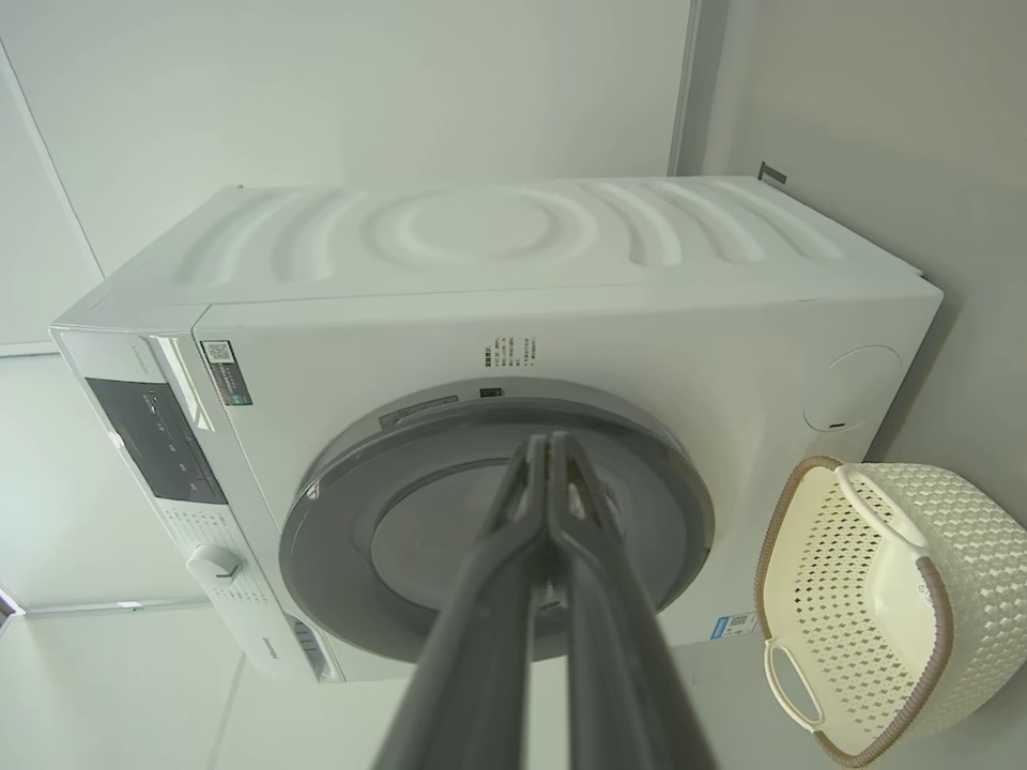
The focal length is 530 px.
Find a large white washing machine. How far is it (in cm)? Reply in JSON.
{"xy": [334, 345], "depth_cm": 39.5}
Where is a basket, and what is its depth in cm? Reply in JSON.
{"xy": [947, 602], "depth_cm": 34.5}
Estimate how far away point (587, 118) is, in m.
0.889
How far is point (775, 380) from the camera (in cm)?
46.0
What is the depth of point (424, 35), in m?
0.806
